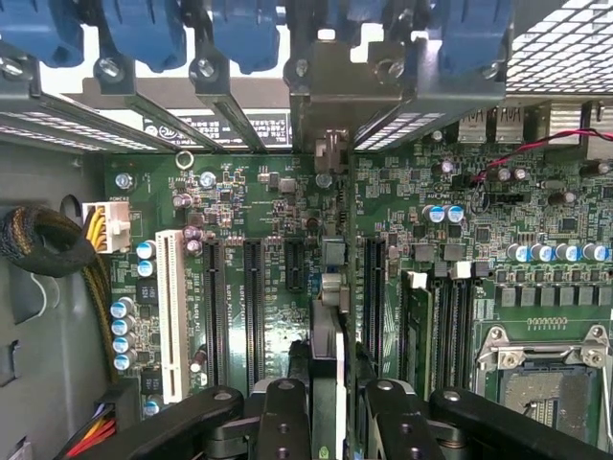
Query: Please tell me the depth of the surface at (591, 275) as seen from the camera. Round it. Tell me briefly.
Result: The depth of the surface at (591, 275) is 0.20 m.
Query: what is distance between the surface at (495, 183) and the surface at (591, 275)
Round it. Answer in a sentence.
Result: In the real scene, the surface at (495, 183) and the surface at (591, 275) are separated by 0.07 m, point to point.
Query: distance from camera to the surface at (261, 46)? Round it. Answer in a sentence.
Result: In camera coordinates, the surface at (261, 46) has a depth of 0.07 m.
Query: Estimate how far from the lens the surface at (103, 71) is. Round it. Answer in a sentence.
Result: The camera is separated from the surface at (103, 71) by 0.08 m.
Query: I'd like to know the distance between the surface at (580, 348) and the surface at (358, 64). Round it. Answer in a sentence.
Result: The surface at (580, 348) and the surface at (358, 64) are 0.20 m apart.
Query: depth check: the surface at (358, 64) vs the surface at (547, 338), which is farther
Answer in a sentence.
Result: Given the surface at (358, 64) and the surface at (547, 338), the farther one from the lens is the surface at (547, 338).
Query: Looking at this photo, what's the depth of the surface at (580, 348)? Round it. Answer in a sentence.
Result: The surface at (580, 348) has a depth from the camera of 0.20 m.
